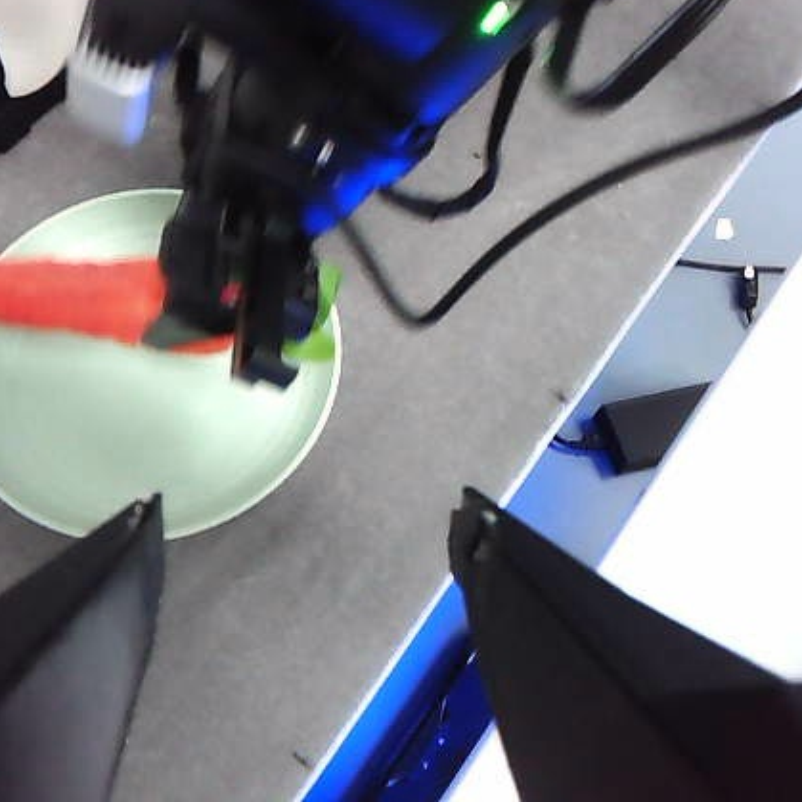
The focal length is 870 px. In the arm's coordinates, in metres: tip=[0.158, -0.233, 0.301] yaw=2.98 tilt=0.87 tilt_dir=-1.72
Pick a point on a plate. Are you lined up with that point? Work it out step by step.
Plate: pixel (73, 423)
Where the gripper would land if lowered straight down: (323, 725)
Gap right in the image ≈ -0.128 m
Gap up in the image ≈ 0.142 m
Image right, in the arm's axes = (cos(yaw), sin(yaw)) = (cos(2.98), sin(2.98)) = (-0.987, 0.161)
Image up, in the arm's axes = (-sin(yaw), cos(yaw)) = (-0.161, -0.987)
Move = gap right * image right + gap up * image up = -0.128 * (-0.987, 0.161) + 0.142 * (-0.161, -0.987) = (0.103, -0.161) m
New position = tip + move = (0.158, -0.233) + (0.103, -0.161) = (0.261, -0.394) m
Length of the move = sqrt(0.103^2 + (-0.161)^2) = 0.191 m
Lined up (within 0.02 m)? 0.191 >= 0.02, so no
